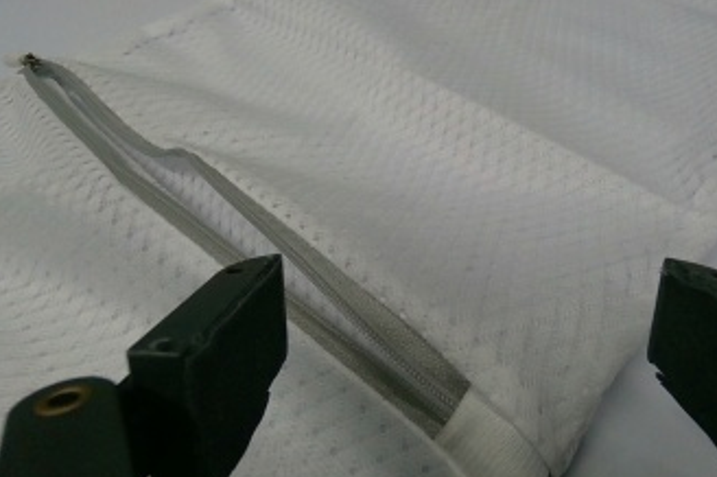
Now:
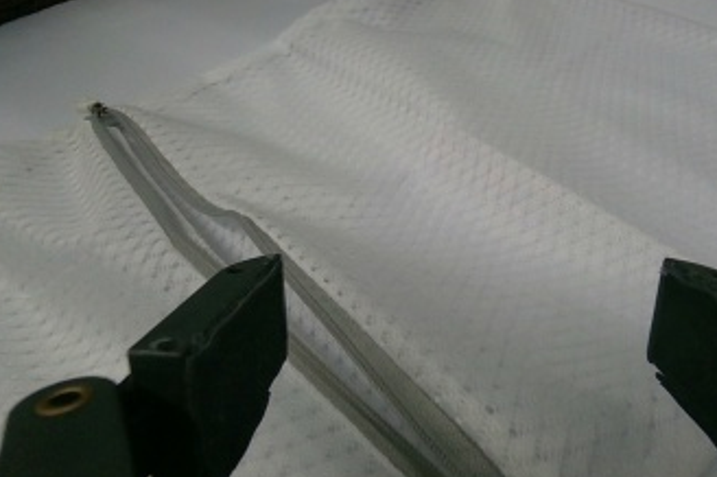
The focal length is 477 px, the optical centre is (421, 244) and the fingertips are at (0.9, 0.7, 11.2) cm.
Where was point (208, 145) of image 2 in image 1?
[152, 94]
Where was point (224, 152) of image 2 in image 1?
[168, 99]
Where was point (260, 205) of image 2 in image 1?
[208, 148]
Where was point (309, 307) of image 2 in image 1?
[278, 248]
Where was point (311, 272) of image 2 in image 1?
[272, 209]
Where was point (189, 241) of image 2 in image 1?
[134, 175]
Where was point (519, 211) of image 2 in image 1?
[464, 144]
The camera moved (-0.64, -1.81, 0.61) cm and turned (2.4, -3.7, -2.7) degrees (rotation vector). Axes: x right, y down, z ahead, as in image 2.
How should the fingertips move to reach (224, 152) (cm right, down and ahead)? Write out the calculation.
Match in image 1: (168, 99)
Lens distortion: small
Corrected for the turn = (168, 99) rotated by (-2.4, 3.7, 2.7) degrees = (215, 114)
Shift in y = 114 − 152 = -38 px
Pixels from centre = 114 − 244 = -130 px
Depth = (focal length × move down − pixels from centre × move ahead) ÷ shift = (477 × (-1.81) − (-130) × 0.61) ÷ (-38) = (-863.37 − (-79.3)) ÷ (-38) = -784.07 ÷ (-38) = 20.6 cm
Right of the camera = (x − centre x) × depth ÷ focal length = (224 − 421) × 20.6 ÷ 477 = -8.5 cm
Down from the camera = (y − centre y) × depth ÷ focal length = (152 − 244) × 20.6 ÷ 477 = -4.0 cm
Offset = (right, down, depth) − fingertips = (-8.5, -4.0, 20.6) − (0.9, 0.7, 11.2) = (-9.4, -4.7, 9.4) cm
Is that point where the fingertips would close? no
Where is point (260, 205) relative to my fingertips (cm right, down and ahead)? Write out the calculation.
Match in image 1: (208, 148)
Lens distortion: small
Corrected for the turn = (208, 148) rotated by (-2.4, 3.7, 2.7) degrees = (250, 162)
Shift in y = 162 − 205 = -43 px
Pixels from centre = 162 − 244 = -82 px
Depth = (focal length × move down − pixels from centre × move ahead) ÷ shift = (477 × (-1.81) − (-82) × 0.61) ÷ (-43) = (-863.37 − (-50.02)) ÷ (-43) = -813.35 ÷ (-43) = 18.9 cm
Right of the camera = (x − centre x) × depth ÷ focal length = (260 − 421) × 18.9 ÷ 477 = -6.4 cm
Down from the camera = (y − centre y) × depth ÷ focal length = (205 − 244) × 18.9 ÷ 477 = -1.5 cm
Offset = (right, down, depth) − fingertips = (-6.4, -1.5, 18.9) − (0.9, 0.7, 11.2) = (-7.3, -2.2, 7.7) cm
Is that point where the fingertips would close? no
